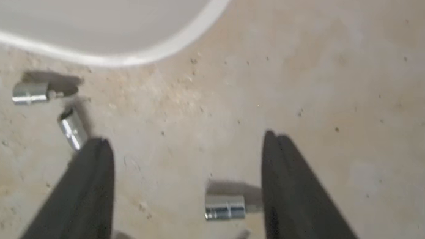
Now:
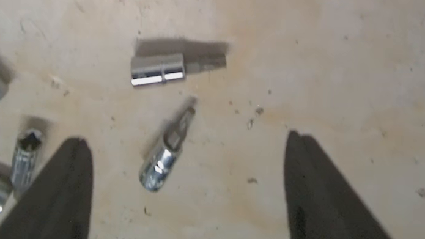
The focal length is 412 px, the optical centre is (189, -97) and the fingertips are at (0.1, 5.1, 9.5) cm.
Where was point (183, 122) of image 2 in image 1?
out of view
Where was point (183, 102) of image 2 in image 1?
[238, 234]
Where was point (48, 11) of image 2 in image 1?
[145, 152]
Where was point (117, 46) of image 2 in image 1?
[193, 183]
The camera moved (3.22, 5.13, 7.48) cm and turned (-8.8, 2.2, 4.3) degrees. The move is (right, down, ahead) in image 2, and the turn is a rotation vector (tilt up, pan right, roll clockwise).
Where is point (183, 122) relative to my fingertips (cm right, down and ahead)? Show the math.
In image 1: out of view, so can't triangulate
Estimated depth ≈ 17.3 cm
Right of the camera ≈ -0.3 cm
Down from the camera ≈ 8.6 cm
Offset = (right, down, depth) − fingertips = (-0.3, 8.6, 17.3) − (0.1, 5.1, 9.5) = (-0.4, 3.5, 7.8) cm
Between the fingers? no
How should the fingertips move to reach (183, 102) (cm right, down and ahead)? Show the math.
In image 1: (238, 234)
Lens distortion: small
Without the rotation = (238, 234) rotated by (8.8, -2.2, -4.3) degrees = (238, 136)
Parallax in x = 238 − 183 = 55 px
Pixels from centre = 238 − 189 = 49 px
Depth = (focal length × move right − pixels from centre × move ahead) / parallax = (412 × 3.22 − 49 × 7.48) / 55 = (1326.64 − 366.52) / 55 = 960.12 / 55 = 17.5 cm
Right of the camera ≈ -0.3 cm
Down from the camera ≈ 7.9 cm
Offset = (right, down, depth) − fingertips = (-0.3, 7.9, 17.5) − (0.1, 5.1, 9.5) = (-0.4, 2.8, 8.0) cm
Between the fingers? no
